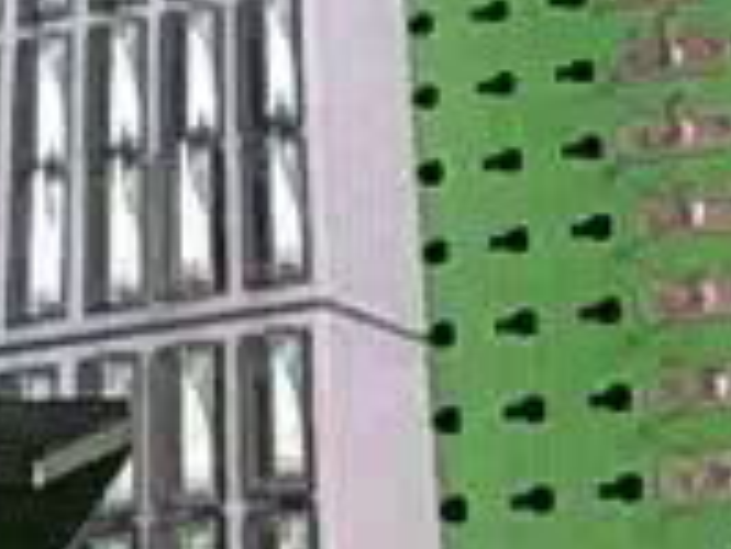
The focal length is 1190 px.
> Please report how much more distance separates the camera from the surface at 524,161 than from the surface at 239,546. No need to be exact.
Around 15 cm deeper.
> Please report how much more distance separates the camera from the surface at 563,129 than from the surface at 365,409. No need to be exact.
Around 10 cm deeper.
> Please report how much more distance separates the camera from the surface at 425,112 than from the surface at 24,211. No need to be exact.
Around 11 cm deeper.
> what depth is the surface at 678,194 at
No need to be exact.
68 cm, roughly.
